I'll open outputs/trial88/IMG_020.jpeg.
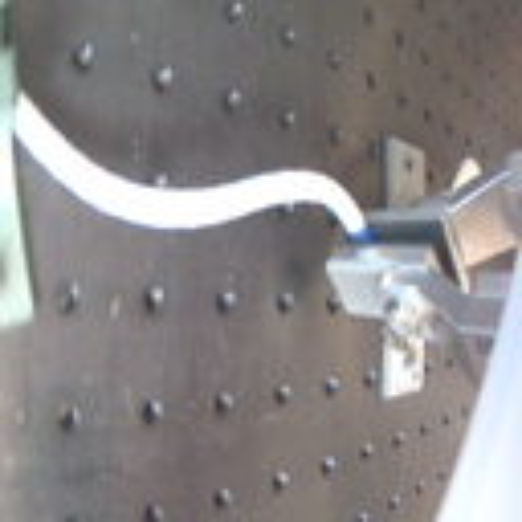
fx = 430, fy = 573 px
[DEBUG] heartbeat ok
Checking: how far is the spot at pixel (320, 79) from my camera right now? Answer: 162 mm
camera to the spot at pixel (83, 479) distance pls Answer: 108 mm
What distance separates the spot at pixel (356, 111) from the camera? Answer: 175 mm
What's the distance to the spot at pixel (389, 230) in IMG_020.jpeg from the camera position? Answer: 134 mm
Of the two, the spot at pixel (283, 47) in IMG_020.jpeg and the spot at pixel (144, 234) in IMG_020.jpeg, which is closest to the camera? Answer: The spot at pixel (144, 234) in IMG_020.jpeg
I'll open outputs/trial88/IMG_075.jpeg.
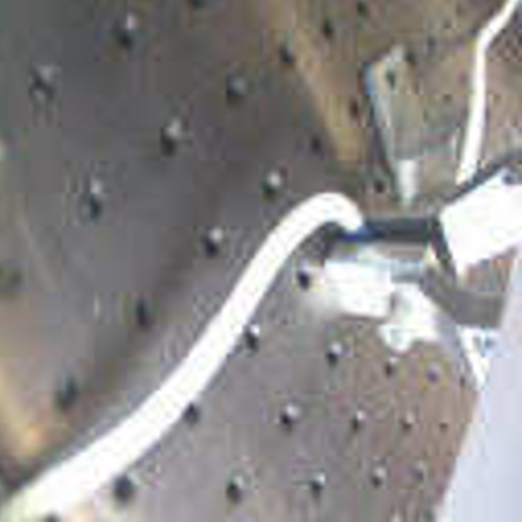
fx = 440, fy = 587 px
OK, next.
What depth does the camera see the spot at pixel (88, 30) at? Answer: 97 mm
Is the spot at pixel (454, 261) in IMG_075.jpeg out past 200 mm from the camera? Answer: No
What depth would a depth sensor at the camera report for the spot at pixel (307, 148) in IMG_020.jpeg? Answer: 158 mm
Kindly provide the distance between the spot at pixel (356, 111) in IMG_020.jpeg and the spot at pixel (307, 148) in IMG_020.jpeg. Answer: 33 mm
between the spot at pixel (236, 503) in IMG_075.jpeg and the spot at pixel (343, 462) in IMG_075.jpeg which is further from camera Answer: The spot at pixel (343, 462) in IMG_075.jpeg
